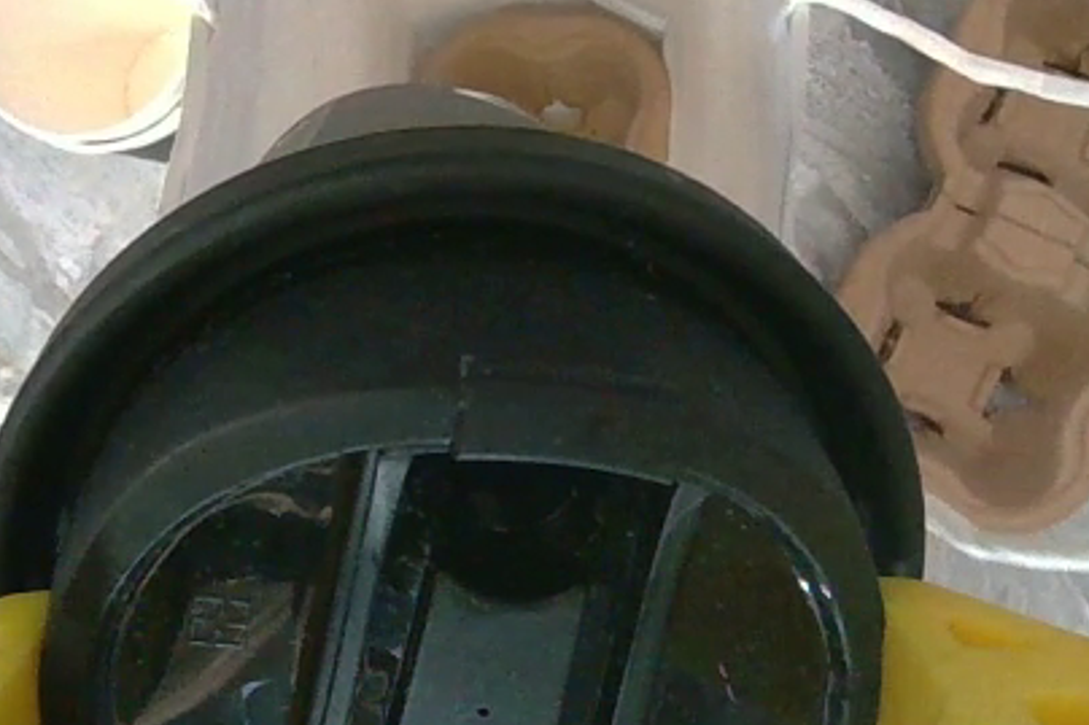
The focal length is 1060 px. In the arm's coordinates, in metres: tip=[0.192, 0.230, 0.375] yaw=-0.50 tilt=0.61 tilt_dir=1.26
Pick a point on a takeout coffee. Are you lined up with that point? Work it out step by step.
Takeout coffee: at (451, 386)
Going straight down, the gripper lands at: (465, 647)
Gap right in the picture ≈ 0.003 m
Gap up in the picture ≈ 0.022 m
Picture right, in the arm's axes = (cos(yaw), sin(yaw)) = (cos(-0.50), sin(-0.50)) = (0.878, -0.479)
Picture up, in the arm's axes = (-sin(yaw), cos(yaw)) = (0.479, 0.878)
Move = gap right · picture right + gap up · picture up = 0.003 · (0.878, -0.479) + 0.022 · (0.479, 0.878) = (0.013, 0.018) m
Goal = tip + move = (0.192, 0.230) + (0.013, 0.018) = (0.205, 0.248) m
Distance to move = √(0.013² + 0.018²) = 0.022 m
Lined up (within 0.02 m)? 0.022 ≥ 0.02, so no
